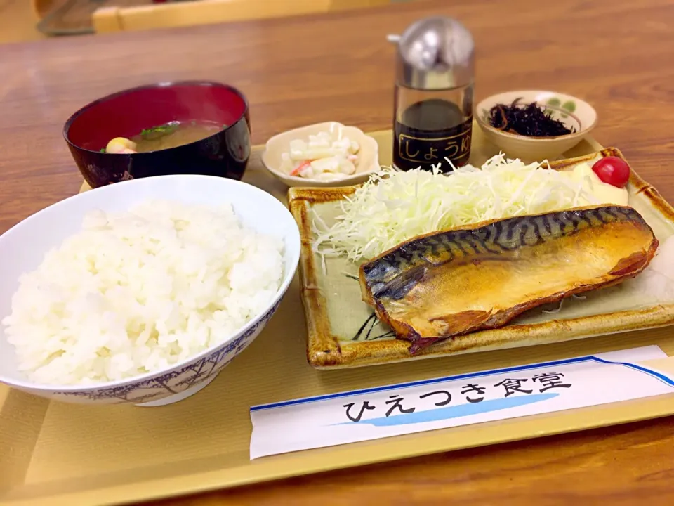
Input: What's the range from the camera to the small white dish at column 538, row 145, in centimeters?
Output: Depth: 46.9 cm.
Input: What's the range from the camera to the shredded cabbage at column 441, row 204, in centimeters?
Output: Depth: 42.5 cm.
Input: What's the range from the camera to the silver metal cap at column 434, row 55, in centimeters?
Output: Depth: 43.1 cm.
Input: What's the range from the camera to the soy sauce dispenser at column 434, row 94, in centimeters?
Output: Depth: 45.5 cm.
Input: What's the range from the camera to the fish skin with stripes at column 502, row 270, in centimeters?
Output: Depth: 37.7 cm.
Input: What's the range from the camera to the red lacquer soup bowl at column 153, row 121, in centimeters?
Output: Depth: 48.3 cm.
